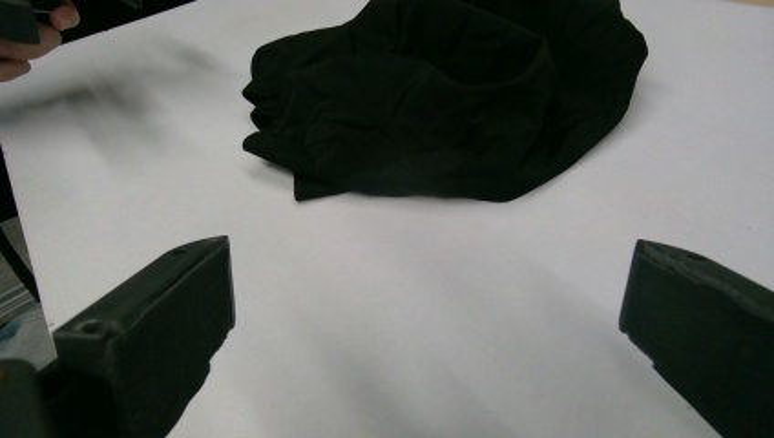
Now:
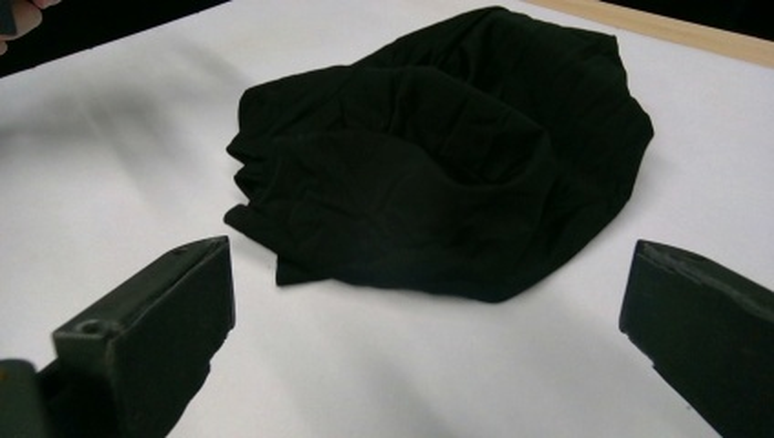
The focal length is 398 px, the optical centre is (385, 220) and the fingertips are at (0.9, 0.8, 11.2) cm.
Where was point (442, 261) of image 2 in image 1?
[452, 161]
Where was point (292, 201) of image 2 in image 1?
[307, 125]
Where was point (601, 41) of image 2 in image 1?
out of view
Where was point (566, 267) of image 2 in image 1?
[569, 171]
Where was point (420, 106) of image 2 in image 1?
[425, 29]
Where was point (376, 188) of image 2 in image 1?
[387, 101]
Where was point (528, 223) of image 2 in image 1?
[532, 121]
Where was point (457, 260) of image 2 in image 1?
[466, 158]
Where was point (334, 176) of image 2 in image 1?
[347, 94]
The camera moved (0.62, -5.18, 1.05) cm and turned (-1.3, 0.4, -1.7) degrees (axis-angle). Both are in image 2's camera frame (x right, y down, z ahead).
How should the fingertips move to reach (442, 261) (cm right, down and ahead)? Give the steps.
Same point in image 1: (452, 161)
Lens distortion: small
Without the rotation = (452, 161) rotated by (1.3, -0.4, 1.7) degrees = (451, 154)
Shift in y = 154 - 261 = -107 px
Pixels from centre = 154 - 220 = -66 px
Depth = (focal length × move down - pixels from centre × move ahead) / shift = (398 × (-5.18) - (-66) × 1.05) / (-107) = (-2061.64 - (-69.3)) / (-107) = -1992.34 / (-107) = 18.6 cm
Right of the camera = (x - centre x) × depth / focal length = (442 - 385) × 18.6 / 398 = 2.7 cm
Down from the camera = (y - centre y) × depth / focal length = (261 - 220) × 18.6 / 398 = 1.9 cm
From the fingertips = (right, down, depth) - fingertips = (2.7, 1.9, 18.6) - (0.9, 0.8, 11.2) = (1.8, 1.1, 7.4) cm
Between the fingers? no
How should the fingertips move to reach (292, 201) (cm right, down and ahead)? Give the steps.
Same point in image 1: (307, 125)
Lens distortion: small
Without the rotation = (307, 125) rotated by (1.3, -0.4, 1.7) degrees = (307, 113)
Shift in y = 113 - 201 = -88 px
Pixels from centre = 113 - 220 = -107 px
Depth = (focal length × move down - pixels from centre × move ahead) / shift = (398 × (-5.18) - (-107) × 1.05) / (-88) = (-2061.64 - (-112.35)) / (-88) = -1949.29 / (-88) = 22.2 cm
Right of the camera = (x - centre x) × depth / focal length = (292 - 385) × 22.2 / 398 = -5.2 cm
Down from the camera = (y - centre y) × depth / focal length = (201 - 220) × 22.2 / 398 = -1.1 cm
From the fingertips = (right, down, depth) - fingertips = (-5.2, -1.1, 22.2) - (0.9, 0.8, 11.2) = (-6.1, -1.9, 11.0) cm
Between the fingers? no
